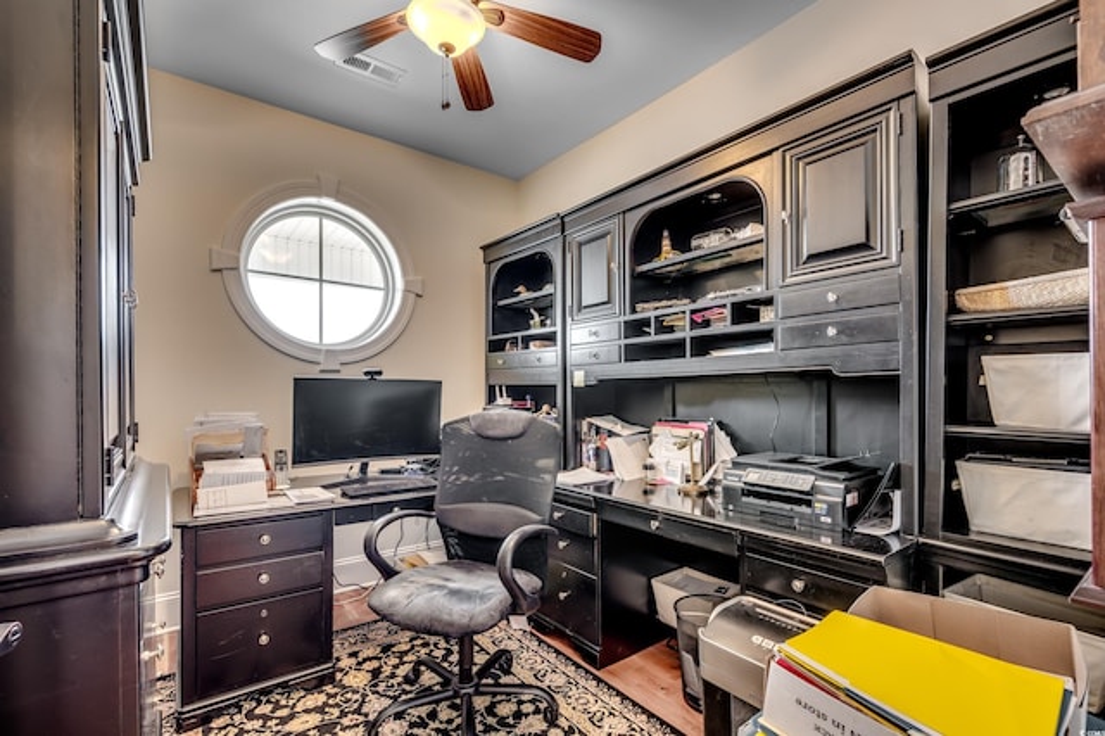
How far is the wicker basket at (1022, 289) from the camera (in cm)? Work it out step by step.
Endpoints: (954, 301), (1090, 284)
Actual size ≈ 38.0 cm
Size in pixels = √((1090 - 954)² + (301 - 284)²) = 137 px
Focal length ≈ 530 px
Depth = focal length · actual size / size in pixels = 530 · 38.0 / 137 = 147.0 cm
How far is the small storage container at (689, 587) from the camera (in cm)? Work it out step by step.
Endpoints: (661, 622), (733, 583)
Actual size ≈ 37.4 cm
Size in pixels = √((733 - 661)² + (622 - 583)²) = 82 px
Depth = focal length · actual size / size in pixels = 530 · 37.4 / 82 = 241.7 cm
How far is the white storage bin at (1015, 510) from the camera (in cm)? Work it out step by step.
Endpoints: (958, 486), (1091, 509)
Actual size ≈ 37.5 cm
Size in pixels = √((1091 - 958)² + (509 - 486)²) = 135 px
Depth = focal length · actual size / size in pixels = 530 · 37.5 / 135 = 147.2 cm
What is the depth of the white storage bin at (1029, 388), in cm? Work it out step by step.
Endpoints: (982, 384), (1090, 384)
Actual size ≈ 30.1 cm
Size in pixels = 1090 - 982 = 108 px
Depth = focal length · actual size / size in pixels = 530 · 30.1 / 108 = 147.7 cm
